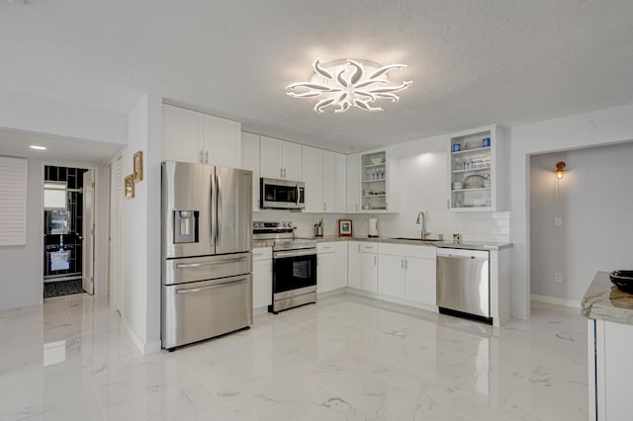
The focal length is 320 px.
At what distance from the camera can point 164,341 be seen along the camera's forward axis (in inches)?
118

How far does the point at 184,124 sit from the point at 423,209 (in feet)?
11.7

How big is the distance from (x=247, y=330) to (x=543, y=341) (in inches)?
119

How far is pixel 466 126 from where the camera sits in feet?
13.1

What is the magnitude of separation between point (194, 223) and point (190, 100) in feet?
3.95

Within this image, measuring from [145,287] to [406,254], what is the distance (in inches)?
126

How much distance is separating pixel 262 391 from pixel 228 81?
245 cm

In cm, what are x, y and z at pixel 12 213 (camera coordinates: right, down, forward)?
(-411, 5, 433)

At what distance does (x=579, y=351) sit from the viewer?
293 cm

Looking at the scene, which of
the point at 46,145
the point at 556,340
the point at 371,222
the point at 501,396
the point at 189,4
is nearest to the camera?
the point at 189,4

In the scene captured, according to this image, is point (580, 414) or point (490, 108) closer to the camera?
point (580, 414)

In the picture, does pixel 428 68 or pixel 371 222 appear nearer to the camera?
pixel 428 68

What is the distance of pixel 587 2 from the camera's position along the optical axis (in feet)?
5.60

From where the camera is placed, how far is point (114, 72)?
8.35 ft

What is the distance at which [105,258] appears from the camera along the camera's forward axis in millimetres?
5086

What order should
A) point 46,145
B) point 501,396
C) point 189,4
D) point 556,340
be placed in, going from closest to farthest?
point 189,4, point 501,396, point 556,340, point 46,145

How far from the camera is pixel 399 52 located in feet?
7.31

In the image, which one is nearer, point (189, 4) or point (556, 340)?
point (189, 4)

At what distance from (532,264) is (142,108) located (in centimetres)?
541

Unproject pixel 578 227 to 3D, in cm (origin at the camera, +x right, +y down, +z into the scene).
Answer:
(353, 23, 432)

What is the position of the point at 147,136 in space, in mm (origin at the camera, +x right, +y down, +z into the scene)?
(-1575, -688, 2990)

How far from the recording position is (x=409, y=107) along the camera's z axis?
3.32 metres

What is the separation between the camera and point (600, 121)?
11.3 ft
